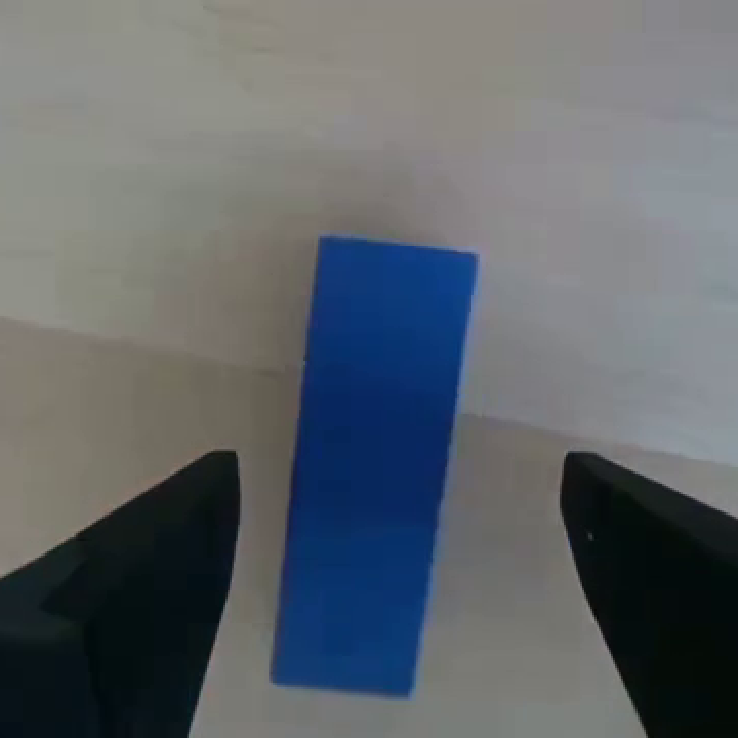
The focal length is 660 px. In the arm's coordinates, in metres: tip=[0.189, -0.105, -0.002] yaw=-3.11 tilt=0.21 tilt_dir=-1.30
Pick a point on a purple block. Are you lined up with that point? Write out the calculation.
Purple block: at (374, 462)
Going straight down, the gripper lands at: (412, 473)
Gap right in the picture: about -0.007 m
Gap up in the picture: about 0.005 m
Picture right, in the arm's axes = (cos(yaw), sin(yaw)) = (cos(-3.11), sin(-3.11)) = (-1.000, -0.032)
Picture up, in the arm's axes = (-sin(yaw), cos(yaw)) = (0.032, -1.000)
Move = gap right * picture right + gap up * picture up = -0.007 * (-1.000, -0.032) + 0.005 * (0.032, -1.000) = (0.007, -0.005) m
Target = tip + move = (0.189, -0.105) + (0.007, -0.005) = (0.196, -0.110) m
Distance to move = sqrt(0.007^2 + (-0.005)^2) = 0.009 m
Lined up (within 0.02 m)? 0.009 < 0.02, so yes
